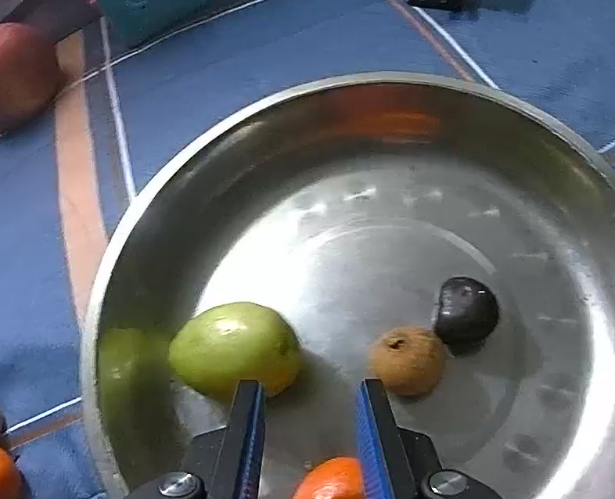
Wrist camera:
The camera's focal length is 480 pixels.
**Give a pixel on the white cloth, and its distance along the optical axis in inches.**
Not in frame

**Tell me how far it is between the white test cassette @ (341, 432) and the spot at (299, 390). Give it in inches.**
Not in this picture

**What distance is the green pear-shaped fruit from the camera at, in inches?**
6.4 in

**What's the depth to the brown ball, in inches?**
6.4 in

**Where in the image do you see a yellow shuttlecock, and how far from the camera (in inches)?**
Not found

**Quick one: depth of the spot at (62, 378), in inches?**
8.0 in

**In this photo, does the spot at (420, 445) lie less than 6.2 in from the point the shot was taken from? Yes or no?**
Yes

